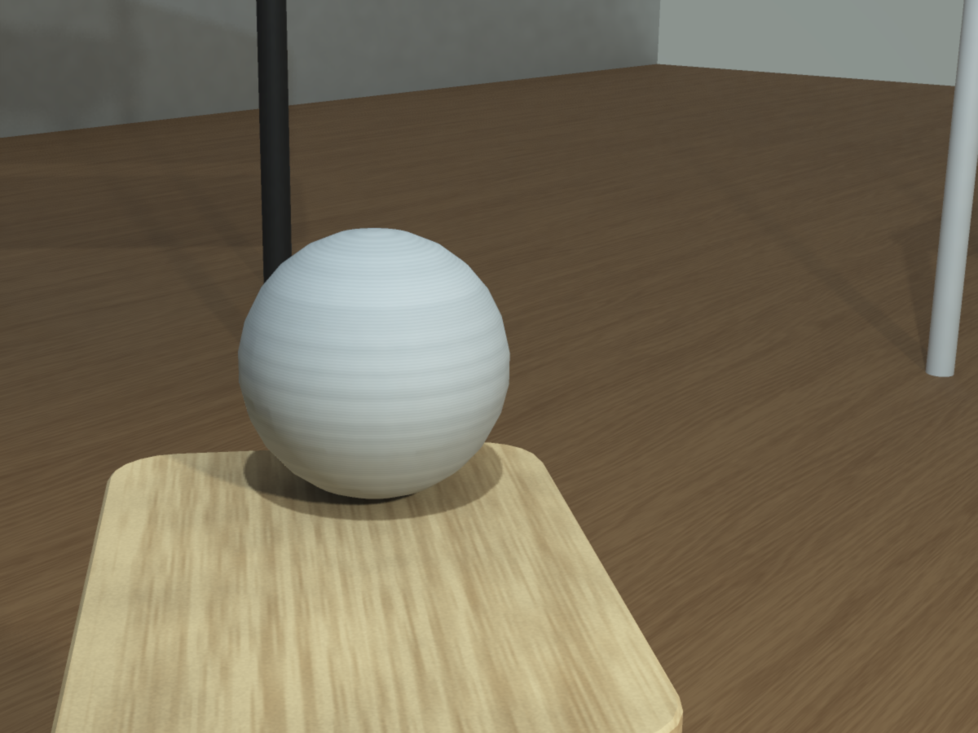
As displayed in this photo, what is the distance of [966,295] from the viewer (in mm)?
1863

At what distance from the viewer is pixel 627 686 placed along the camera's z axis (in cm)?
28.0

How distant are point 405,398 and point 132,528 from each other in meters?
0.07

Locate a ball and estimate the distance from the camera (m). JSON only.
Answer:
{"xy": [373, 363], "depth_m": 0.334}

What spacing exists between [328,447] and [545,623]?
6.9 cm

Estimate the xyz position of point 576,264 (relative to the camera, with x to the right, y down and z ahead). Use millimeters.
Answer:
(118, -138, 2000)

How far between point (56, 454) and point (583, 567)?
991 mm

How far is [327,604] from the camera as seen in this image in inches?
12.29

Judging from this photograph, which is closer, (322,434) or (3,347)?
(322,434)

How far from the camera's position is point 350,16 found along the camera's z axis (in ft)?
12.70

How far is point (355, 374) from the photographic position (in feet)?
1.09

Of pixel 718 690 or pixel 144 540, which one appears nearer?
pixel 144 540

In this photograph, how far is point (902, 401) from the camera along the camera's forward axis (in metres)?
1.43

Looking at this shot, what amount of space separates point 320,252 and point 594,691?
5.03 inches

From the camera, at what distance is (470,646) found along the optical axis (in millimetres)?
295

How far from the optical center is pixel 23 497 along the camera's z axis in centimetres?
115.3

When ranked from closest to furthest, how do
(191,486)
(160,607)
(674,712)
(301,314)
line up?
1. (674,712)
2. (160,607)
3. (301,314)
4. (191,486)

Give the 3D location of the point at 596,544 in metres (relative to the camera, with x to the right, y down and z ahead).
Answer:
(0.078, 0.130, 1.082)
